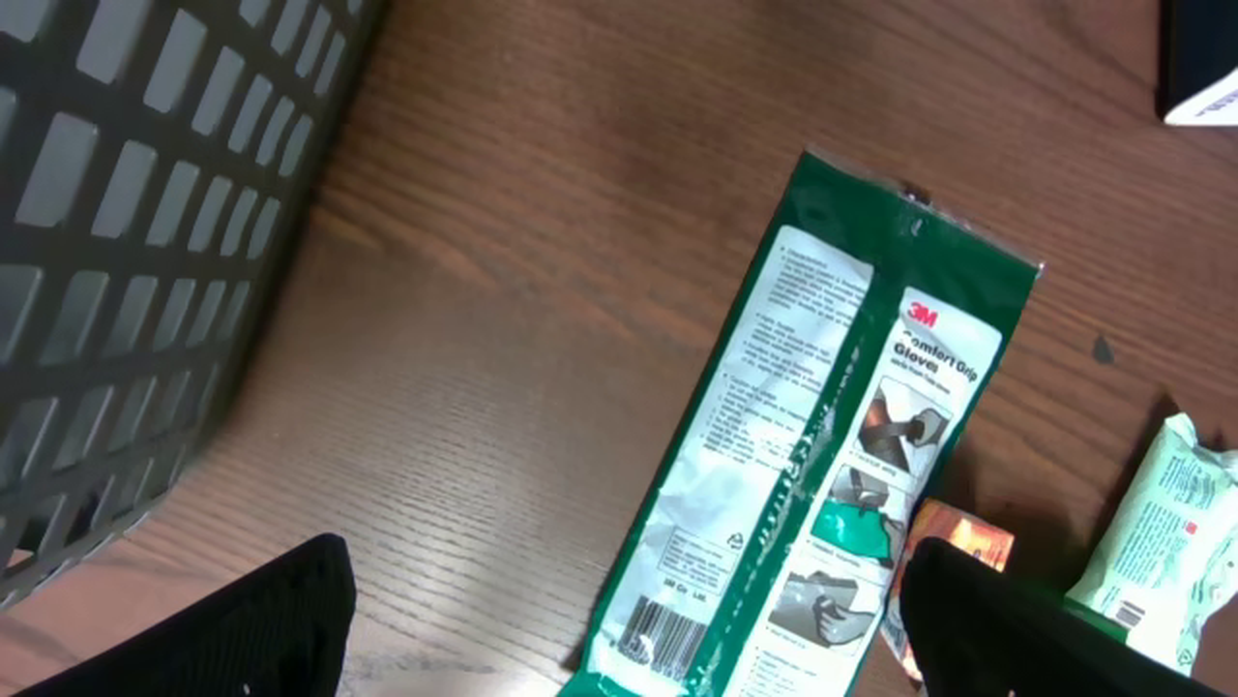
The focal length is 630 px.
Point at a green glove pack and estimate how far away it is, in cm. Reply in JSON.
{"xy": [879, 303], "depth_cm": 31.2}
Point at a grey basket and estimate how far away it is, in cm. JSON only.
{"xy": [175, 97], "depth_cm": 16.8}
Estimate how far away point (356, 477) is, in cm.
31.0
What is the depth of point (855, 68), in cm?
31.8
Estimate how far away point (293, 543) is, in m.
0.31
